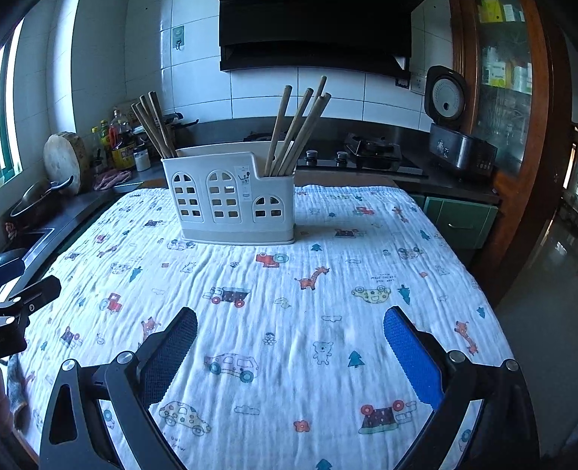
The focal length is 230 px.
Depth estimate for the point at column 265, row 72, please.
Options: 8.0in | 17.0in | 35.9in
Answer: 35.9in
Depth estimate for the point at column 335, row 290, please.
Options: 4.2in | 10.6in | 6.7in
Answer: 10.6in
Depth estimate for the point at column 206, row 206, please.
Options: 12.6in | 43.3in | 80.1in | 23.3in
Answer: 12.6in
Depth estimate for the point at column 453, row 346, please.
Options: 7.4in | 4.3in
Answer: 7.4in
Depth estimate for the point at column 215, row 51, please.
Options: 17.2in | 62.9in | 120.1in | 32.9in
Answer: 32.9in
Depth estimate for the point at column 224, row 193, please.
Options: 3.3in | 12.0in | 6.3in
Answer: 12.0in
